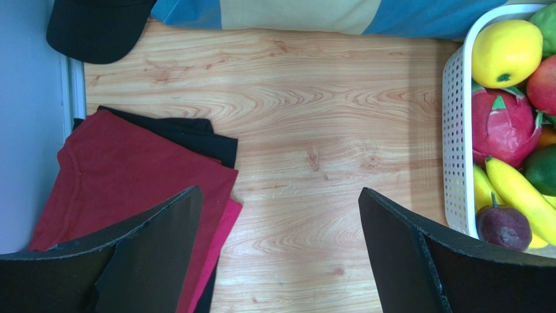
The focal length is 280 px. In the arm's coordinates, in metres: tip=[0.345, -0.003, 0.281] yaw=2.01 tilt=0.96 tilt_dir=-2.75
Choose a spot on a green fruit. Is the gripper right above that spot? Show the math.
Green fruit: pixel (539, 164)
Going straight down, the gripper lands at: (268, 187)
Gap right in the image: about 0.331 m
Gap up in the image: about 0.034 m
Image right, in the arm's axes = (cos(yaw), sin(yaw)) = (cos(2.01), sin(2.01)) = (-0.425, 0.905)
Image up, in the arm's axes = (-sin(yaw), cos(yaw)) = (-0.905, -0.425)
Move = gap right * image right + gap up * image up = 0.331 * (-0.425, 0.905) + 0.034 * (-0.905, -0.425) = (-0.171, 0.285) m
Target = tip + move = (0.345, -0.003) + (-0.171, 0.285) = (0.174, 0.282) m
Length of the move = sqrt((-0.171)^2 + 0.285^2) = 0.332 m
Lined up (within 0.02 m)? 0.332 >= 0.02, so no
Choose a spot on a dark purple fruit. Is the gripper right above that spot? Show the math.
Dark purple fruit: pixel (502, 224)
Going straight down, the gripper lands at: (268, 187)
Gap right in the image: about 0.272 m
Gap up in the image: about -0.039 m
Image right, in the arm's axes = (cos(yaw), sin(yaw)) = (cos(2.01), sin(2.01)) = (-0.425, 0.905)
Image up, in the arm's axes = (-sin(yaw), cos(yaw)) = (-0.905, -0.425)
Move = gap right * image right + gap up * image up = 0.272 * (-0.425, 0.905) + (-0.039) * (-0.905, -0.425) = (-0.080, 0.263) m
Target = tip + move = (0.345, -0.003) + (-0.080, 0.263) = (0.265, 0.260) m
Length of the move = sqrt((-0.080)^2 + 0.263^2) = 0.275 m
Lined up (within 0.02 m)? 0.275 >= 0.02, so no
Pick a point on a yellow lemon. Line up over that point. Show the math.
Yellow lemon: pixel (506, 54)
Going straight down, the gripper lands at: (268, 187)
Gap right in the image: about 0.277 m
Gap up in the image: about 0.162 m
Image right, in the arm's axes = (cos(yaw), sin(yaw)) = (cos(2.01), sin(2.01)) = (-0.425, 0.905)
Image up, in the arm's axes = (-sin(yaw), cos(yaw)) = (-0.905, -0.425)
Move = gap right * image right + gap up * image up = 0.277 * (-0.425, 0.905) + 0.162 * (-0.905, -0.425) = (-0.264, 0.182) m
Target = tip + move = (0.345, -0.003) + (-0.264, 0.182) = (0.081, 0.179) m
Length of the move = sqrt((-0.264)^2 + 0.182^2) = 0.321 m
Lined up before moving (within 0.02 m)? 0.321 >= 0.02, so no
